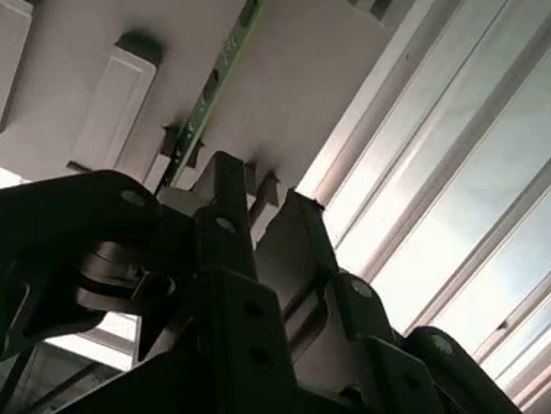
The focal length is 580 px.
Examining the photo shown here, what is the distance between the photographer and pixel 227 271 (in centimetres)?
9.8

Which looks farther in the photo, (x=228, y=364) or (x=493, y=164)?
(x=493, y=164)

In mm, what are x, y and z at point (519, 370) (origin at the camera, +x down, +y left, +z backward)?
(87, -128, -315)

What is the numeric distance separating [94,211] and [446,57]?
173 millimetres

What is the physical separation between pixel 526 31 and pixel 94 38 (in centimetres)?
16.2

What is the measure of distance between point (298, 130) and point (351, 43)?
1.52 inches

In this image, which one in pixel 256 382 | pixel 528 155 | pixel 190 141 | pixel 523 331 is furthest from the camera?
pixel 523 331

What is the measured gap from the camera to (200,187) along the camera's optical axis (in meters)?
0.147

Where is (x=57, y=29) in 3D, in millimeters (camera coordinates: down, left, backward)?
(-66, 81, -211)

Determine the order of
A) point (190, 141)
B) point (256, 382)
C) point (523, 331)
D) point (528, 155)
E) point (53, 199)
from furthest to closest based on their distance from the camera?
point (523, 331), point (528, 155), point (190, 141), point (53, 199), point (256, 382)

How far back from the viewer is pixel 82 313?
10.2cm

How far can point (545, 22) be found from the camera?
227mm

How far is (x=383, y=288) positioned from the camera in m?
0.285

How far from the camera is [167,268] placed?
11.0cm

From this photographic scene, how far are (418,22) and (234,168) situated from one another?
115 millimetres

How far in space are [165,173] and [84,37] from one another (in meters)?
0.059

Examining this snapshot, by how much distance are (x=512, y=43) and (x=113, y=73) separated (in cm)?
15.1

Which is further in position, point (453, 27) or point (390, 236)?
point (390, 236)

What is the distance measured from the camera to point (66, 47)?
0.214 m

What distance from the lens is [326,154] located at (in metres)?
0.250

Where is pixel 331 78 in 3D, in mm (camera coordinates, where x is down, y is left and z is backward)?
(-49, -21, -227)

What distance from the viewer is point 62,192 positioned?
10.2cm

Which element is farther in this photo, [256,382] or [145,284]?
[145,284]
